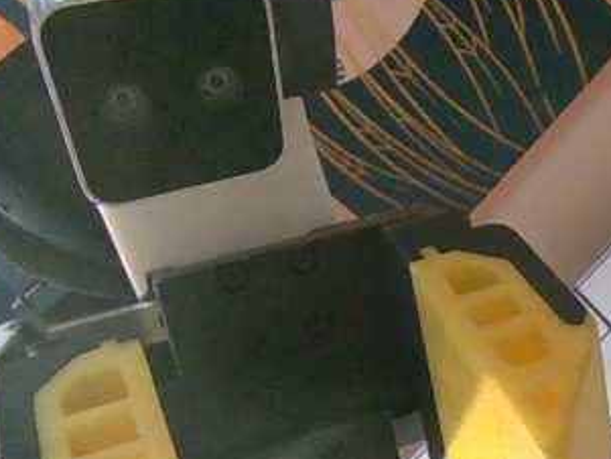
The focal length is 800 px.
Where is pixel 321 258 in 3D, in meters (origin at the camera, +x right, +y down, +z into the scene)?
(0.004, 0.007, 0.184)

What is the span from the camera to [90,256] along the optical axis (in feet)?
0.82

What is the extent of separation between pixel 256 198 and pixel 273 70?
30 mm

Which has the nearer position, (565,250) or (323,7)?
(323,7)

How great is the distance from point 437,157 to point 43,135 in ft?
1.89

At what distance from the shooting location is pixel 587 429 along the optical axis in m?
0.13

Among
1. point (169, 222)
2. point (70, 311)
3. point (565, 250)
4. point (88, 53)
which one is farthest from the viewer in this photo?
point (565, 250)

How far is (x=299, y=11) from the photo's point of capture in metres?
0.17

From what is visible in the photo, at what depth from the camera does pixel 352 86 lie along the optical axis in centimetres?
76.2

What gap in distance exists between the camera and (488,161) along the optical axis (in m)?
0.77

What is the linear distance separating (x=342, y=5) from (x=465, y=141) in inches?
6.64

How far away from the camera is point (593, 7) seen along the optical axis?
73.6 centimetres

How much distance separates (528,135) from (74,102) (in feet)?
2.17

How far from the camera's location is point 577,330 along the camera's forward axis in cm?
14.2

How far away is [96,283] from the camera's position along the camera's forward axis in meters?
0.26

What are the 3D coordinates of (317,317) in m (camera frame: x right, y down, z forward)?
(0.003, 0.020, 0.185)

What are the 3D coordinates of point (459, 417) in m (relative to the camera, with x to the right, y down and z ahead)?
(0.031, 0.038, 0.159)

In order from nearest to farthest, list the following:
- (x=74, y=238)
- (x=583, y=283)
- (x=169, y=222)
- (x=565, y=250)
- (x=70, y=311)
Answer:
(x=169, y=222) < (x=74, y=238) < (x=70, y=311) < (x=583, y=283) < (x=565, y=250)

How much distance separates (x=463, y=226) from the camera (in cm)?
18.0

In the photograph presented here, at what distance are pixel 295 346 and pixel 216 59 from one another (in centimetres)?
6.5

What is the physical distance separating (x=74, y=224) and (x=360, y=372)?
0.337 feet

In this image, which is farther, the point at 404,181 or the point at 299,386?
the point at 404,181

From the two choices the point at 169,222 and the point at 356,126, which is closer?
the point at 169,222
